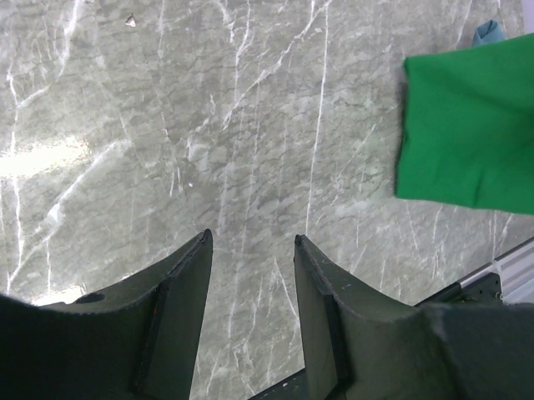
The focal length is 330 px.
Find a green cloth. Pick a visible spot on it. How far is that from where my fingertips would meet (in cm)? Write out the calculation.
Where the fingertips would meet: at (252, 241), depth ≈ 14.9 cm
Green cloth: at (468, 149), depth ≈ 37.2 cm
Ahead = object depth − fingertip depth = 37.2 − 14.9 = 22.3 cm
Right of the fingertips ≈ 23.9 cm
Down from the fingertips ≈ -7.8 cm
Distance = √(ahead² + right² + down²) = √(22.3² + 23.9² + (-7.8)²) = 33.6 cm
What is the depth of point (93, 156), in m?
0.292
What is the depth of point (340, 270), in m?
0.099
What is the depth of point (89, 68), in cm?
28.6
